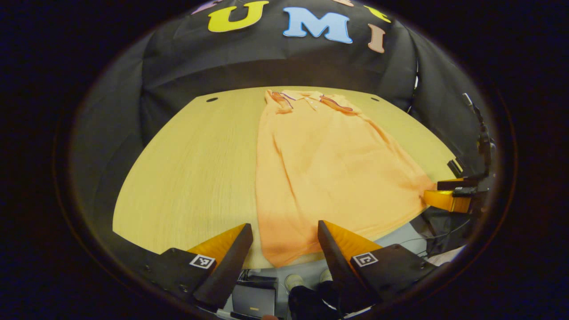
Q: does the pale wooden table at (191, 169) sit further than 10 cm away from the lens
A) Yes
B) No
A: A
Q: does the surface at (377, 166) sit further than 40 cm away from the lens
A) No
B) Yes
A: A
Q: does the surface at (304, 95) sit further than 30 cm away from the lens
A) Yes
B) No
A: A
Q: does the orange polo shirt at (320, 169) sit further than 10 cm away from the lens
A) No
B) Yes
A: B
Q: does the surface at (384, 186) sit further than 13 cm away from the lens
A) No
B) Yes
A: B
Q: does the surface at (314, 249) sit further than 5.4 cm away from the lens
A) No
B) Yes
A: B
